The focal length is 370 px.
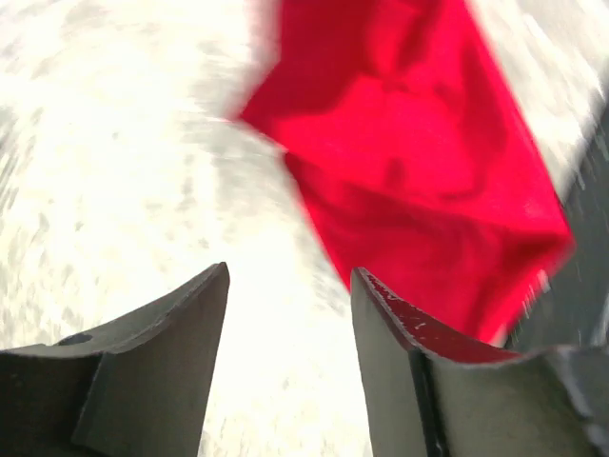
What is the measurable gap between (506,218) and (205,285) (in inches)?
11.41

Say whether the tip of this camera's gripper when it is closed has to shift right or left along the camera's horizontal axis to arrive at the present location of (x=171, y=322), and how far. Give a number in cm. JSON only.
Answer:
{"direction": "left", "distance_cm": 2.6}

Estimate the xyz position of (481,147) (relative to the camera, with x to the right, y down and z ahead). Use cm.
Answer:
(15.6, -7.3, 32.2)

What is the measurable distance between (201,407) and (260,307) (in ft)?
0.73

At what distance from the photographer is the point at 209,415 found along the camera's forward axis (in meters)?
0.34

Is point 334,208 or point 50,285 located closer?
point 334,208

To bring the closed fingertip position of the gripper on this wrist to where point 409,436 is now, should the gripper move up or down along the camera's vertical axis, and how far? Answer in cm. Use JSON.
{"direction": "down", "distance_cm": 2.3}

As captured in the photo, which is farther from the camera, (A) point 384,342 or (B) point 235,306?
(B) point 235,306

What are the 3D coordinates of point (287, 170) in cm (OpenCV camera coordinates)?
(-1.4, -5.4, 33.7)

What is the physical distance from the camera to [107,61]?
0.35 metres

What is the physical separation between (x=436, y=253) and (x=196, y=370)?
26.2 centimetres

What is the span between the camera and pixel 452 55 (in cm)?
32.4

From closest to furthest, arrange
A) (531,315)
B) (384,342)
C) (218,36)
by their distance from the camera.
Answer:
(384,342)
(531,315)
(218,36)

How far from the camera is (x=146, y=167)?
0.35 m

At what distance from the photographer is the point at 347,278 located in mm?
331

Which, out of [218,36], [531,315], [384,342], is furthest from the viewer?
[218,36]

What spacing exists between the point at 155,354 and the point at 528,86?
1.195 ft

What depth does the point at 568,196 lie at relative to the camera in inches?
12.51

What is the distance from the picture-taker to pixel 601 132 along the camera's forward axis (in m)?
0.32

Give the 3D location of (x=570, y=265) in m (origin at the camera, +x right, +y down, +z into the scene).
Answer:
(0.230, 0.029, 0.317)

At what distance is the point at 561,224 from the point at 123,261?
0.39 m

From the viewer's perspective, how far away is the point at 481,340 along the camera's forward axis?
31.8 cm

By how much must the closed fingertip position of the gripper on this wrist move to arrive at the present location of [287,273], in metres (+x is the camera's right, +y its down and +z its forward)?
(-0.008, 0.021, 0.188)

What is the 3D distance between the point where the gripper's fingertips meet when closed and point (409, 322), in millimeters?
67

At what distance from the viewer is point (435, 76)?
325 millimetres

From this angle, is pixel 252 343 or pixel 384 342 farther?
pixel 252 343

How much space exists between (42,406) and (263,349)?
299 millimetres
